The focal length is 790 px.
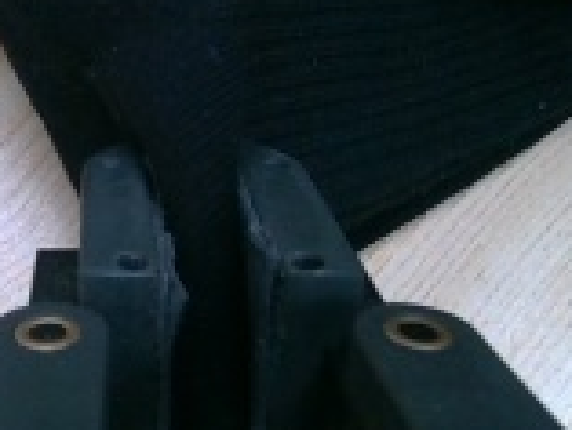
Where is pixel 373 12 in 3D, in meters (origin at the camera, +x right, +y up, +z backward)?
(0.012, 0.030, -0.119)

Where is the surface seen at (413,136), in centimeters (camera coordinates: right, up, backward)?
(1.8, 1.2, -12.3)

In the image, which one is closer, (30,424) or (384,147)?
(30,424)

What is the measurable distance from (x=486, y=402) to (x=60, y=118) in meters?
0.063

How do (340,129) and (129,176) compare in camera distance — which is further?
(340,129)

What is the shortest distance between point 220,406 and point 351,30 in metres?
0.057

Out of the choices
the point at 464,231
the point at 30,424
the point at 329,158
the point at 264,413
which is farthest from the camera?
the point at 464,231

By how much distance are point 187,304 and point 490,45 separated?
0.075 m

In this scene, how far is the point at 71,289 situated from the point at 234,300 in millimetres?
18

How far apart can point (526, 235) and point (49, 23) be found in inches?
4.00

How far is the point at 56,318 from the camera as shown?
0.070 m

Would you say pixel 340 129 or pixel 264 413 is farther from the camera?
pixel 340 129

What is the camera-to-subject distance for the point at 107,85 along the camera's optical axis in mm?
92

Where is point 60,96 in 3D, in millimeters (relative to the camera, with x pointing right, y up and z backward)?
(-29, 15, -98)

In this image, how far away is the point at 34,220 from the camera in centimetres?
12.9

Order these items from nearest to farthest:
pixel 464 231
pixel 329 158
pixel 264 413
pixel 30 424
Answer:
pixel 30 424 → pixel 264 413 → pixel 329 158 → pixel 464 231

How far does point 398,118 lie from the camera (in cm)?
12.1

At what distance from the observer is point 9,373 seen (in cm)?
6.3

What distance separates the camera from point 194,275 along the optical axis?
0.089 metres

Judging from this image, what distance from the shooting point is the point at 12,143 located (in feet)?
0.430

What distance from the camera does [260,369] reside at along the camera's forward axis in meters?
0.081

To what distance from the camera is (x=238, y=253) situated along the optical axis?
9.0cm
